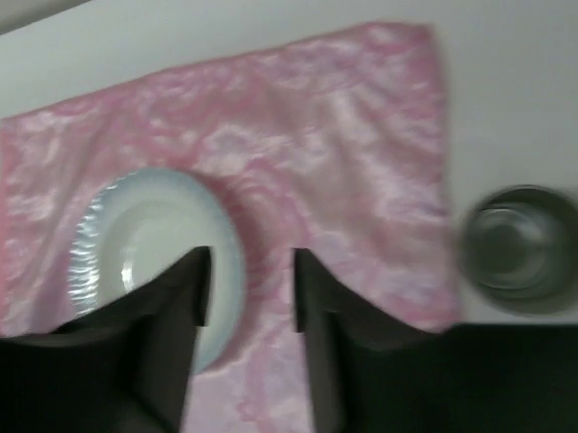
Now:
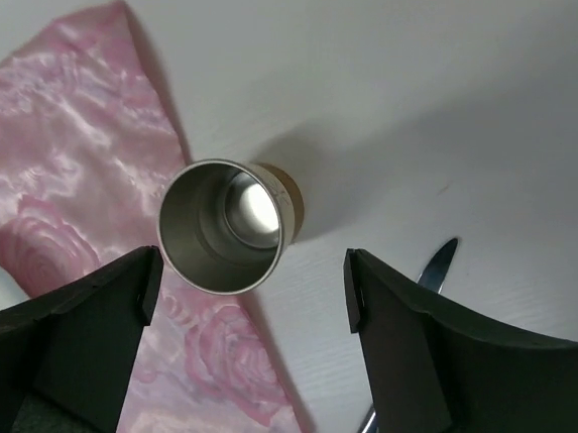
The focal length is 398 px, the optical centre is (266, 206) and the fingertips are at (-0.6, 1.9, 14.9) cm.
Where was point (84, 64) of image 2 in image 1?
[380, 65]
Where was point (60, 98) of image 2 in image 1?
[336, 86]
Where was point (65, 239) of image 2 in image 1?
[279, 209]
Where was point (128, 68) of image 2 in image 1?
[429, 82]
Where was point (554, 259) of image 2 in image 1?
out of view
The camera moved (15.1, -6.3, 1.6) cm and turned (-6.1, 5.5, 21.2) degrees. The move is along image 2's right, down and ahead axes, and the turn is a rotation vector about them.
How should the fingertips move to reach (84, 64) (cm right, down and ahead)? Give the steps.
In image 1: (380, 65)
Lens distortion: small
With the camera's turn undone = (380, 65) rotated by (6.1, -5.5, -21.2) degrees = (277, -7)
Disparity in x = 277 − 84 = 193 px
Pixels from centre = 277 − 266 = 11 px
Depth = (focal length × move right − pixels from centre × move ahead) / disparity = (398 × 15.1 − 11 × 1.6) / 193 = (6009.8 − 17.6) / 193 = 5992.2 / 193 = 31.0 cm
Right of the camera ≈ -14.4 cm
Down from the camera ≈ -11.2 cm
Offset = (right, down, depth) − fingertips = (-14.4, -11.2, 31.0) − (-0.6, 1.9, 14.9) = (-13.8, -13.1, 16.1) cm
Is that point where the fingertips would close? no
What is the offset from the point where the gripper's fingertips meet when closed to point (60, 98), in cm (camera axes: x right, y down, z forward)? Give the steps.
In image 1: (336, 86)
Lens distortion: small
With the camera's turn undone = (336, 86) rotated by (6.1, -5.5, -21.2) degrees = (243, 29)
Disparity in x = 243 − 60 = 183 px
Pixels from centre = 243 − 266 = -23 px
Depth = (focal length × move right − pixels from centre × move ahead) / disparity = (398 × 15.1 − (-23) × 1.6) / 183 = (6009.8 − (-36.8)) / 183 = 6046.6 / 183 = 33.0 cm
Right of the camera ≈ -17.3 cm
Down from the camera ≈ -9.1 cm
Offset = (right, down, depth) − fingertips = (-17.3, -9.1, 33.0) − (-0.6, 1.9, 14.9) = (-16.7, -11.0, 18.1) cm
Is that point where the fingertips would close? no
